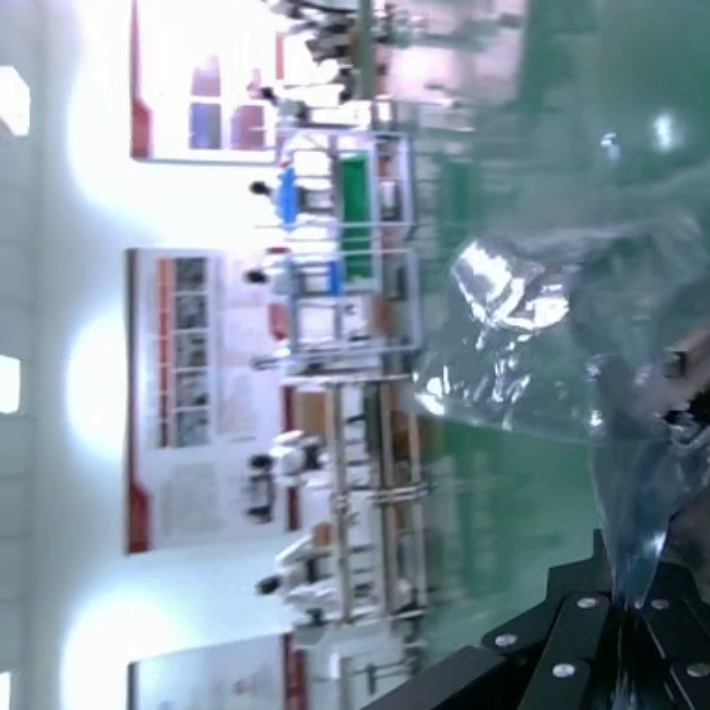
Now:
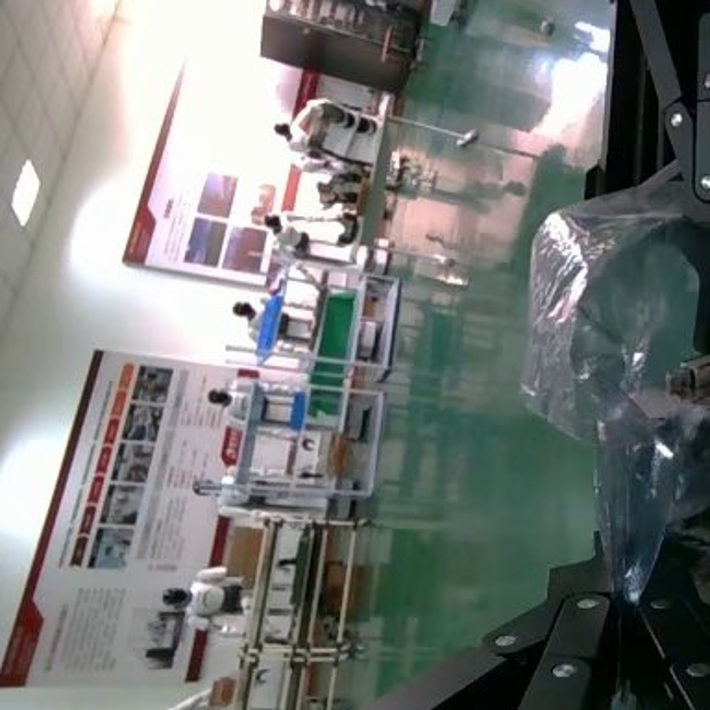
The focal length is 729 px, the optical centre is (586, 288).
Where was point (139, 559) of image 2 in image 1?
[220, 434]
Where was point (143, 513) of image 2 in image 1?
[212, 393]
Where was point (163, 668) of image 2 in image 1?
[265, 522]
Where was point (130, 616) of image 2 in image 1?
[225, 484]
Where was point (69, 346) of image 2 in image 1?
[100, 248]
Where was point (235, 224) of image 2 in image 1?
[231, 103]
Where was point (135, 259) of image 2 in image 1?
[142, 154]
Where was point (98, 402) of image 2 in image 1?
[143, 298]
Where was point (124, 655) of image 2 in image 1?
[229, 516]
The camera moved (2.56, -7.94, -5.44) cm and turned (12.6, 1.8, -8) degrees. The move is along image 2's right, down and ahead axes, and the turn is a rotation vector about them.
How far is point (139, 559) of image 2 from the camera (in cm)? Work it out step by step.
Same point in image 1: (220, 434)
Lens distortion: small
With the camera's turn undone = (220, 434) rotated by (-12.6, -1.8, 8) degrees = (136, 555)
Shift in y = 555 − 559 = -4 px, too small to triangulate
Estimated depth ≈ 579.2 cm
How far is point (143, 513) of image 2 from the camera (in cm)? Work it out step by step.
Same point in image 1: (212, 393)
Lens distortion: small
With the camera's turn undone = (212, 393) rotated by (-12.6, -1.8, 8) degrees = (139, 508)
Shift in y = 508 − 513 = -5 px, too small to triangulate
Estimated depth ≈ 586.2 cm
